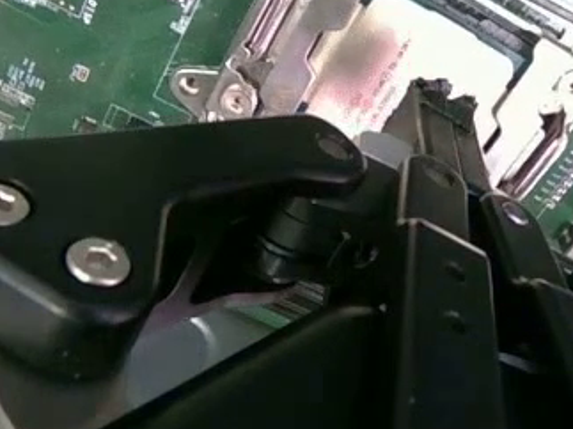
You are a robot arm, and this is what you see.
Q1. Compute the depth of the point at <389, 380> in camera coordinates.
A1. About 7.3 centimetres.

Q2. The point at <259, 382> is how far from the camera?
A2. About 7.5 centimetres.

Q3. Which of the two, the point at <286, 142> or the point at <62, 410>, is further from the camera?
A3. The point at <286, 142>.

